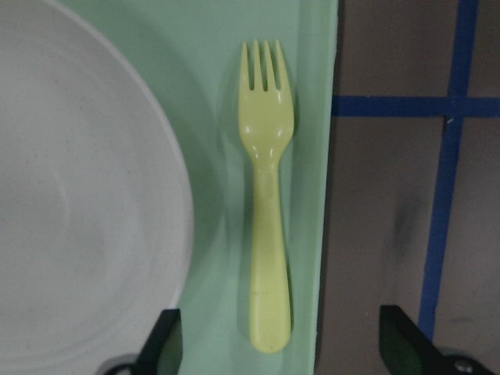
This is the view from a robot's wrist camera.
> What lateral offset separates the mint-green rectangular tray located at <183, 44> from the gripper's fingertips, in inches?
1.7 in left
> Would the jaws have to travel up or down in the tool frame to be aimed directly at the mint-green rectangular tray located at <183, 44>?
up
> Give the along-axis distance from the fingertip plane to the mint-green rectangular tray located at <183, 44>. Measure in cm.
~2.0 cm
